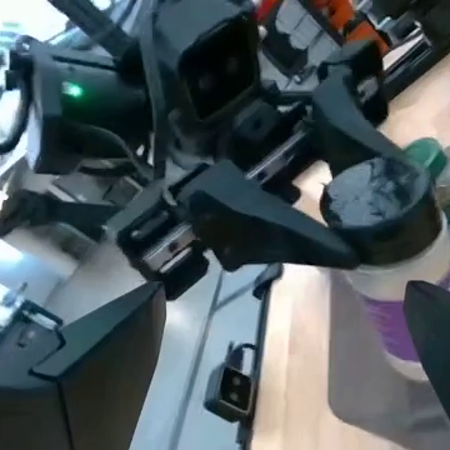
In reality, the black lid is 3.8 centimetres wide.
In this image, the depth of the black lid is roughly 14.9 centimetres.
